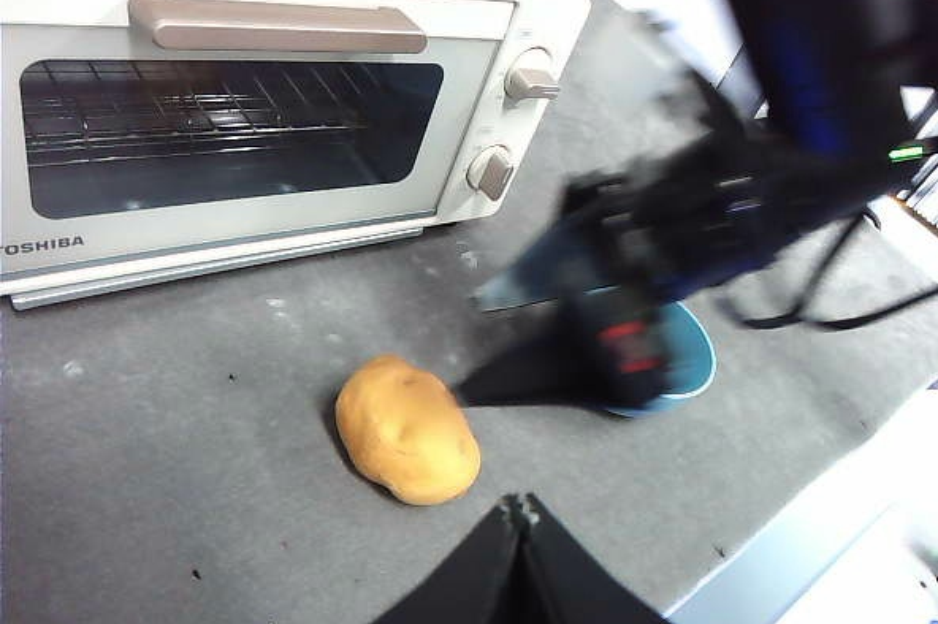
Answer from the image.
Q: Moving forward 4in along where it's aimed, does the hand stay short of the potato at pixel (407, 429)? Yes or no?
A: yes
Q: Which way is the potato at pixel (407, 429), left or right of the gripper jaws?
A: left
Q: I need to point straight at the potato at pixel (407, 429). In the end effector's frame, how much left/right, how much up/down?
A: left by 2.4in, then down by 3.7in
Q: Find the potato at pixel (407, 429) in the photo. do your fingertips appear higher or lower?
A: lower
